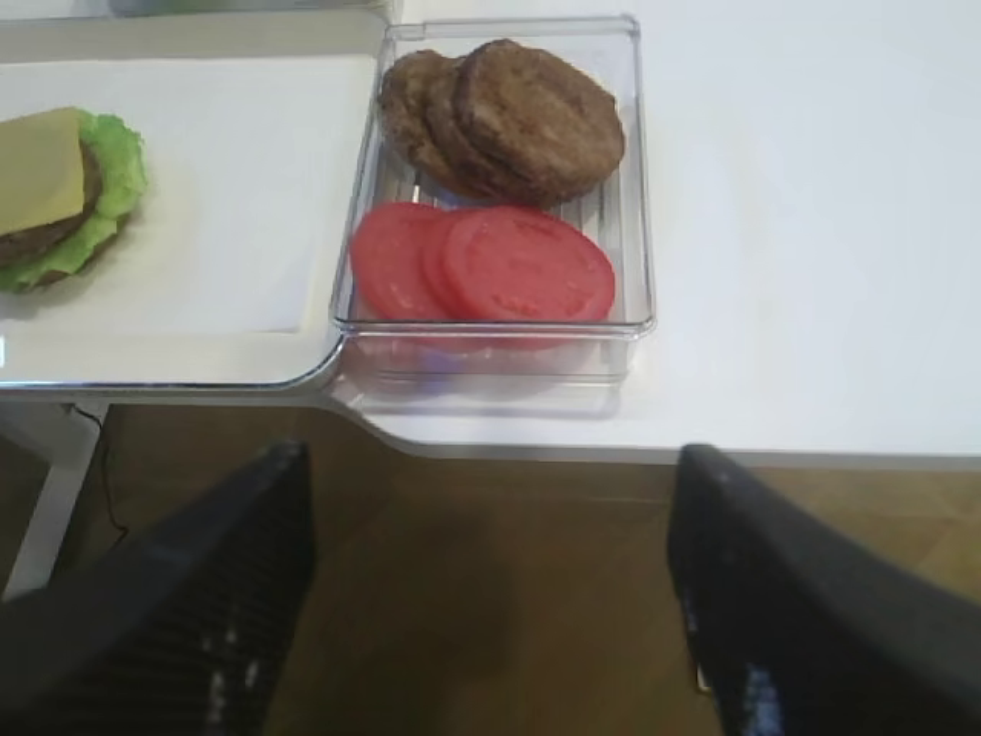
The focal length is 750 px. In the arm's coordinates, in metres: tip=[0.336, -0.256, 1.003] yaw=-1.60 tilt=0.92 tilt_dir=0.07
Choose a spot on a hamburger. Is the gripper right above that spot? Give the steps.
Hamburger: at (52, 198)
Spot straight below the gripper: (549, 662)
Gap right in the image ≈ -0.226 m
Gap up in the image ≈ 0.200 m
Image right, in the arm's axes = (cos(yaw), sin(yaw)) = (cos(-1.60), sin(-1.60)) = (-0.029, -1.000)
Image up, in the arm's axes = (-sin(yaw), cos(yaw)) = (1.000, -0.029)
Move = gap right × image right + gap up × image up = -0.226 × (-0.029, -1.000) + 0.200 × (1.000, -0.029) = (0.207, 0.220) m
New position = tip + move = (0.336, -0.256) + (0.207, 0.220) = (0.543, -0.036) m
Distance to move = √(0.207² + 0.220²) = 0.302 m
Lined up (within 0.02 m)? 0.302 ≥ 0.02, so no
